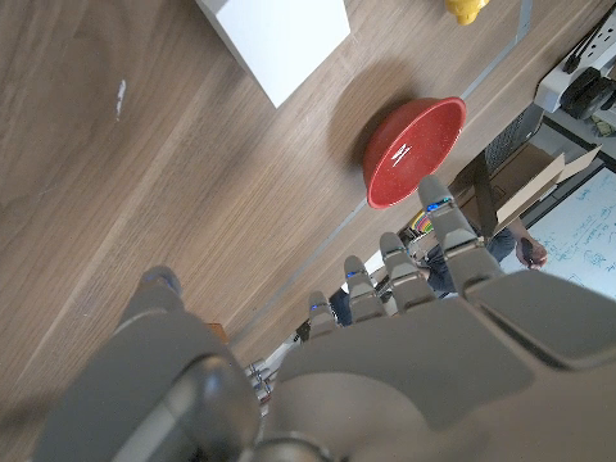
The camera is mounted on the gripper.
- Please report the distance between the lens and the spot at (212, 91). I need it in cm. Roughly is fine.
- It's roughly 23 centimetres from the lens.
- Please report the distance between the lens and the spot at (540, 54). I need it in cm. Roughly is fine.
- It's roughly 52 centimetres from the lens.
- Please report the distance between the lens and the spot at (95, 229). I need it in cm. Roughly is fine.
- It's roughly 25 centimetres from the lens.
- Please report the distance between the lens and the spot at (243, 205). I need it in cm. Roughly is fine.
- It's roughly 35 centimetres from the lens.
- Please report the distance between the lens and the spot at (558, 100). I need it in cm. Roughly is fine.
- It's roughly 60 centimetres from the lens.
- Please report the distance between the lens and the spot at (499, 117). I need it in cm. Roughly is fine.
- It's roughly 61 centimetres from the lens.
